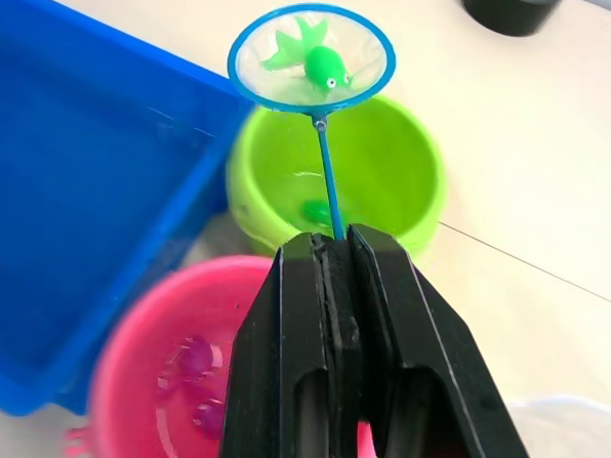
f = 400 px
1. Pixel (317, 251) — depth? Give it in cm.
around 7.7 centimeters
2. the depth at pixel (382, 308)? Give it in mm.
around 63 millimeters
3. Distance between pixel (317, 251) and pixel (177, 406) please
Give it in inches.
around 7.6 inches
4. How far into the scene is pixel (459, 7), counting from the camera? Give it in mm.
around 480 millimeters
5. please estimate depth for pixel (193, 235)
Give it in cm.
around 26.3 centimeters
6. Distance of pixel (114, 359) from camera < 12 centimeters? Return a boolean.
false
